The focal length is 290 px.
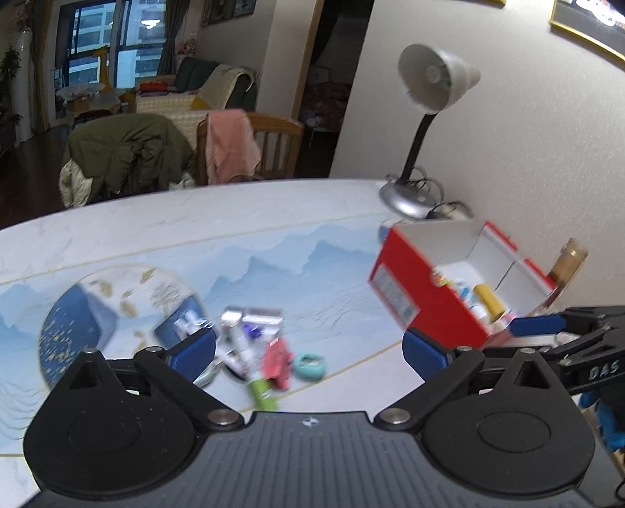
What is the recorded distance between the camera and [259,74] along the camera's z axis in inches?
69.43

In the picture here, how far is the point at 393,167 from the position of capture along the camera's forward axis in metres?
1.031

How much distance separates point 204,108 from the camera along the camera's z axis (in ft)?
6.497

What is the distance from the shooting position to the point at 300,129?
45.07 inches

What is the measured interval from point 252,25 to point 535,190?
2.272m

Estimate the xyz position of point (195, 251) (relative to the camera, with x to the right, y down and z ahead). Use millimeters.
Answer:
(-181, -14, 443)

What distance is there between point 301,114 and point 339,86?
1160 millimetres

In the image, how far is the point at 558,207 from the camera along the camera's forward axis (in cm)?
54.9

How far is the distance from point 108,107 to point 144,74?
1.634m

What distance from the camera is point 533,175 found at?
59.5 centimetres

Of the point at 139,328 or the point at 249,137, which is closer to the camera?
the point at 139,328

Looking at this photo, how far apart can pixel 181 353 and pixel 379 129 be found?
113.1 centimetres

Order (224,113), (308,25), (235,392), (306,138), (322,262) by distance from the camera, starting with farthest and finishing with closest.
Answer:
1. (306,138)
2. (308,25)
3. (224,113)
4. (322,262)
5. (235,392)

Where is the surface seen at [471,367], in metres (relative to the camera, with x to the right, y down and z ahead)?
(0.053, 0.035, 0.080)

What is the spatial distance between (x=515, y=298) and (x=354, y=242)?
35.0cm

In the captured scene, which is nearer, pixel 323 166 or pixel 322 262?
pixel 322 262

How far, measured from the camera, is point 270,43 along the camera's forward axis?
5.260ft

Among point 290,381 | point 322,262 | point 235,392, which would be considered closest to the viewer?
point 235,392

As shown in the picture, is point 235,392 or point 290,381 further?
point 290,381

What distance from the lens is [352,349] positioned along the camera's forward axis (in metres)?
0.362

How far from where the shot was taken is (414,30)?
0.749 m

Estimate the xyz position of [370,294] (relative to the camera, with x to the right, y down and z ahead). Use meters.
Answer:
(0.095, 0.053, 0.449)

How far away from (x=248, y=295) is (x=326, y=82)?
439.6 cm
